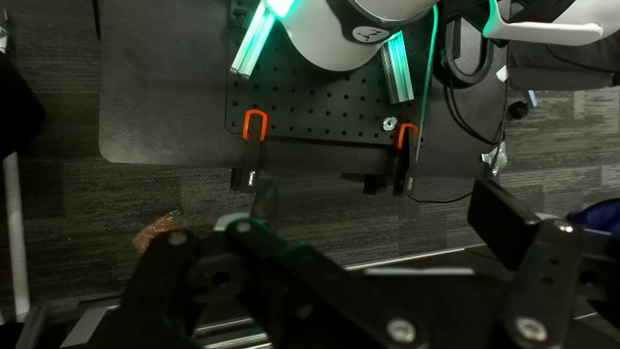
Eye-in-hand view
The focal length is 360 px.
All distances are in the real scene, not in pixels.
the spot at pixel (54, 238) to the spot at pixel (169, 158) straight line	0.965 m
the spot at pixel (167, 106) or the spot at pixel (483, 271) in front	the spot at pixel (167, 106)
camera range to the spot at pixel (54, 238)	1.149 m
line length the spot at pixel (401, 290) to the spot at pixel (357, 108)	0.451 m
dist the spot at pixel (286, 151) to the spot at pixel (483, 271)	1.101 m
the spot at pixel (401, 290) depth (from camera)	0.088 m
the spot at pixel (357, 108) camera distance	0.518 m
